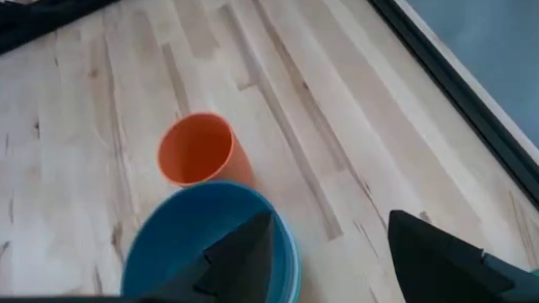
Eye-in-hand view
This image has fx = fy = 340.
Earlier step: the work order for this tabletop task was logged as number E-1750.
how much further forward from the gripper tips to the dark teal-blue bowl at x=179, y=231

Around 180 millimeters forward.

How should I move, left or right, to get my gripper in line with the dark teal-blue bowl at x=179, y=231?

left

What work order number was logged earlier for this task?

E-1750

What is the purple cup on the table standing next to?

The cup is orange, beside a blue bowl

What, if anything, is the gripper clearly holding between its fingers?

Nothing clearly; the fingers are apart

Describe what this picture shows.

An orange cup and a blue round bowl-like container sit close together on a light wooden surface, with black gripper fingers at the bottom edge.

